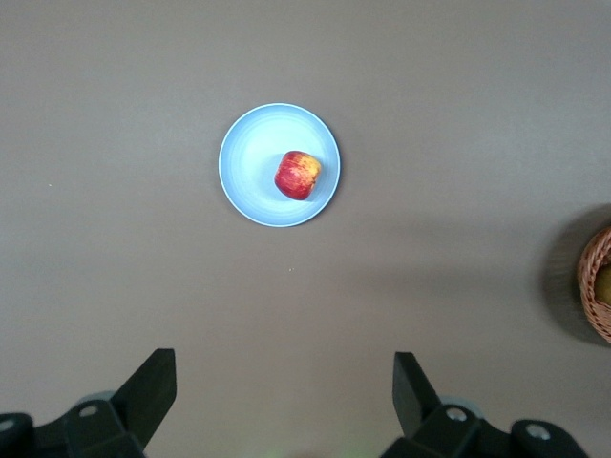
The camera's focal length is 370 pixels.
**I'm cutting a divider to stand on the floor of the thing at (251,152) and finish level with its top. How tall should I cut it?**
0.8 inches

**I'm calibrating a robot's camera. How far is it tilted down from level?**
81°

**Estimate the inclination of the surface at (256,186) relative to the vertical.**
85°

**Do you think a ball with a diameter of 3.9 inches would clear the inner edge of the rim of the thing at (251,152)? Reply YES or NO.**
YES

